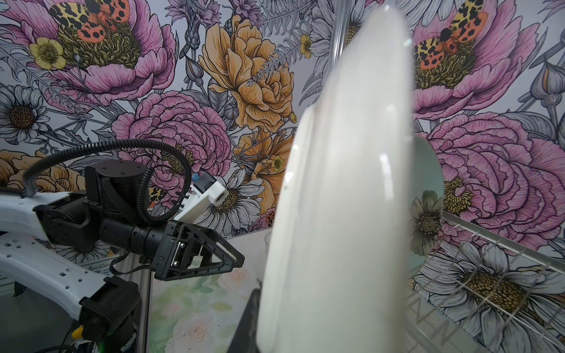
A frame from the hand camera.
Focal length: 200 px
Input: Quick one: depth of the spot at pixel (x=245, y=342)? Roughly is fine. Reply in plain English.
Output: Seen from the camera, the spot at pixel (x=245, y=342) lies at a depth of 0.06 m.
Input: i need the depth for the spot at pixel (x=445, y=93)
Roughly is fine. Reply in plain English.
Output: The spot at pixel (x=445, y=93) has a depth from the camera of 0.51 m.
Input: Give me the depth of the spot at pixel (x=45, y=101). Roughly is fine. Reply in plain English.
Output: In this image, the depth of the spot at pixel (x=45, y=101) is roughly 0.48 m.
